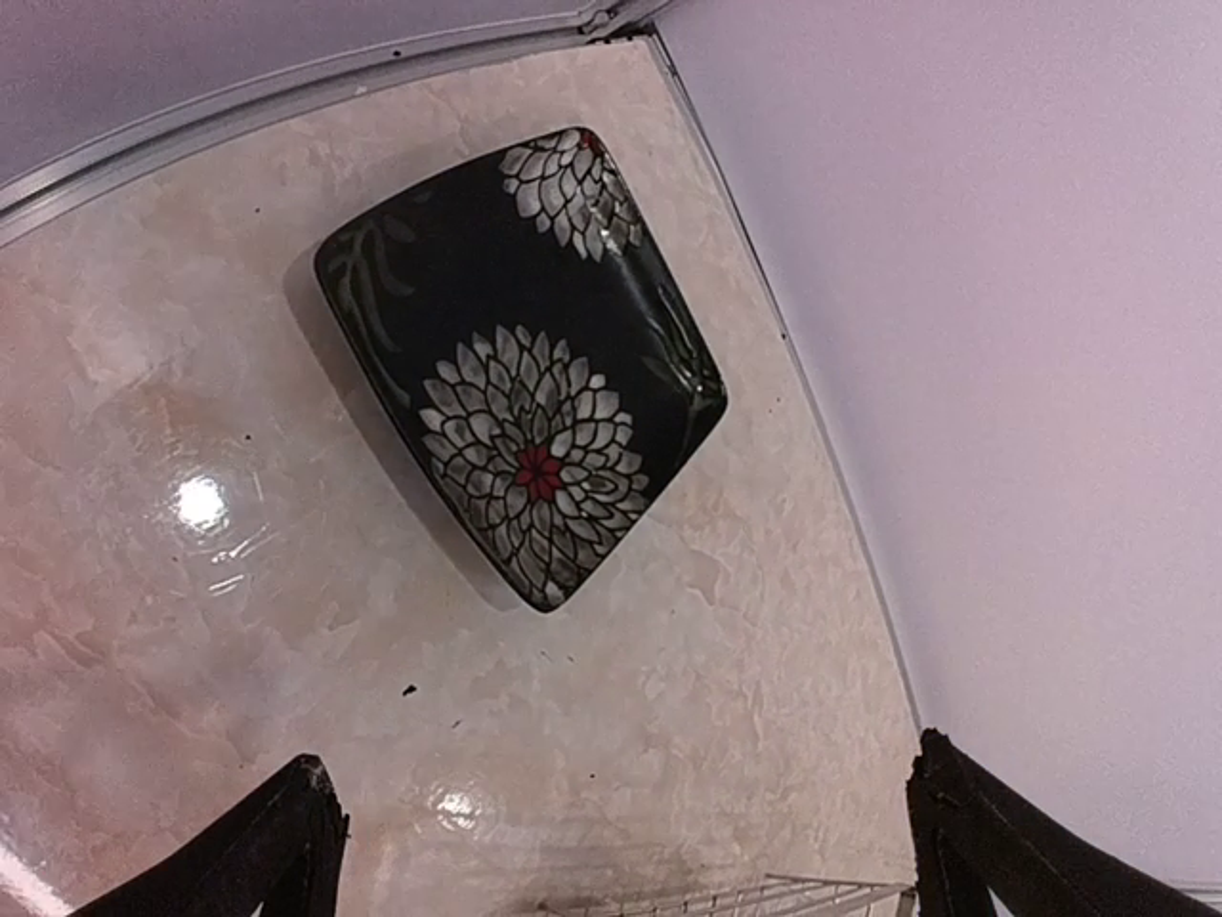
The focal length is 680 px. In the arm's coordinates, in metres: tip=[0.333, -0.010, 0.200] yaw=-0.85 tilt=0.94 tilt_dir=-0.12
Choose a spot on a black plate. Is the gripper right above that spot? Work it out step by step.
Black plate: at (526, 354)
Where the gripper would land: (258, 641)
Offset right in the picture ≈ 0.124 m
Offset up in the picture ≈ 0.129 m
Picture right, in the arm's axes = (cos(yaw), sin(yaw)) = (cos(-0.85), sin(-0.85)) = (0.660, -0.751)
Picture up, in the arm's axes = (-sin(yaw), cos(yaw)) = (0.751, 0.660)
Move = offset right · picture right + offset up · picture up = 0.124 · (0.660, -0.751) + 0.129 · (0.751, 0.660) = (0.179, -0.008) m
Target = tip + move = (0.333, -0.010) + (0.179, -0.008) = (0.512, -0.018) m
Distance to move = √(0.179² + (-0.008)²) = 0.179 m
Lined up (within 0.02 m)? 0.179 ≥ 0.02, so no
